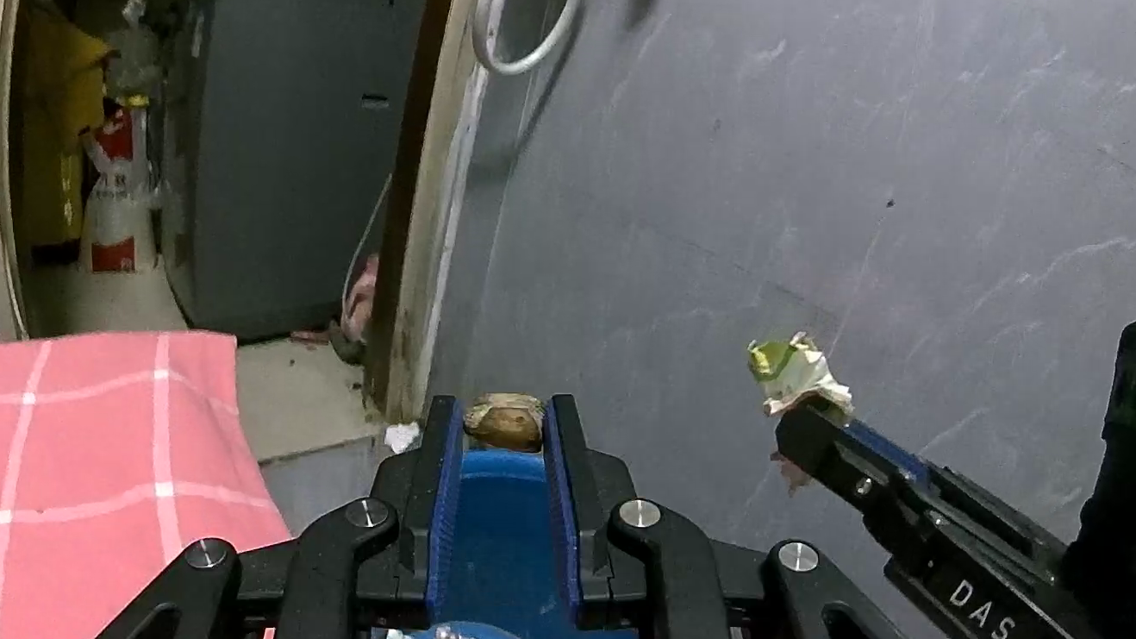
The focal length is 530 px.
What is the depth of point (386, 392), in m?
1.041
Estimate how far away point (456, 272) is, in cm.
96.1
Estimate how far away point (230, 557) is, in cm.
6.4
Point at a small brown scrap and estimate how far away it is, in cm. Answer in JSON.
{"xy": [502, 419], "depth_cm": 12.0}
